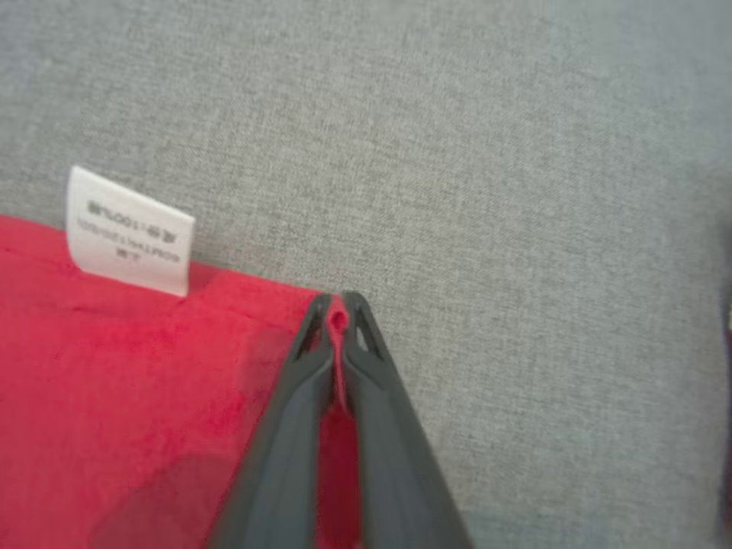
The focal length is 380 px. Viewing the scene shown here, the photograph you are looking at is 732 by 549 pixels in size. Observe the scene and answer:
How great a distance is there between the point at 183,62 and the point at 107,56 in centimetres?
2.4

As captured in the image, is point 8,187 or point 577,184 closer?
point 8,187

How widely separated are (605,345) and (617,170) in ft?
0.22

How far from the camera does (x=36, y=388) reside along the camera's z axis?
8.4cm

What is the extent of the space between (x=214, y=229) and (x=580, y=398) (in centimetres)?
12.3

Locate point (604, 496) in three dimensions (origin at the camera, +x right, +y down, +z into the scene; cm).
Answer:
(7.1, 6.7, 12.0)

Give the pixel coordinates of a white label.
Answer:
(129, 231)

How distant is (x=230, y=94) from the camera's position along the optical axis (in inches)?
4.57

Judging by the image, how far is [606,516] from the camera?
11.9 cm

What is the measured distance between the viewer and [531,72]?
0.494 ft

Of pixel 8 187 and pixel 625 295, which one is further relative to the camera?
pixel 625 295

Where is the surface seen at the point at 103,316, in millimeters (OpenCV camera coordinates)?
(-69, 11, 91)

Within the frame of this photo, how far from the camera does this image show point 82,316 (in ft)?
0.30

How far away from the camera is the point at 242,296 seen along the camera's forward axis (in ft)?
0.34

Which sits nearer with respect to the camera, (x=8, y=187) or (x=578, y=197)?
(x=8, y=187)

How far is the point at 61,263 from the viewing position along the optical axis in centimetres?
9.1

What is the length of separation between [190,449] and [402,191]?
97 millimetres

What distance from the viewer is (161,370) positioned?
9.3cm
